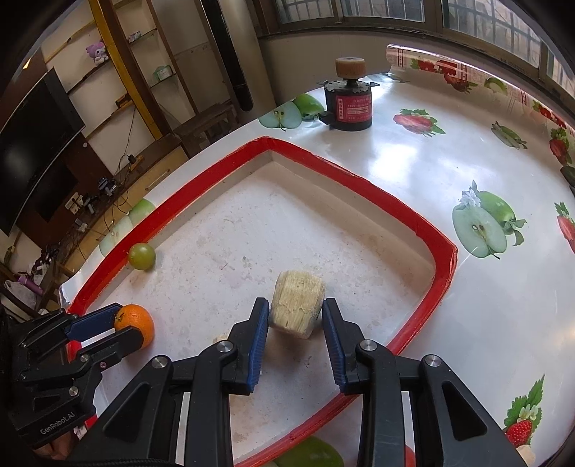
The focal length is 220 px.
### Which is further off, the surface at [191, 270] or the surface at [272, 83]?
The surface at [272, 83].

### Find which of the surface at [379, 313] and the worktop at [413, 172] lies farther from the camera.
The worktop at [413, 172].

### How far from the camera would you say the surface at [192, 248] is in centimetres?
18.0 cm.

### i need the depth for the surface at [301, 74]
(Unit: centimetres)
136.1 cm.

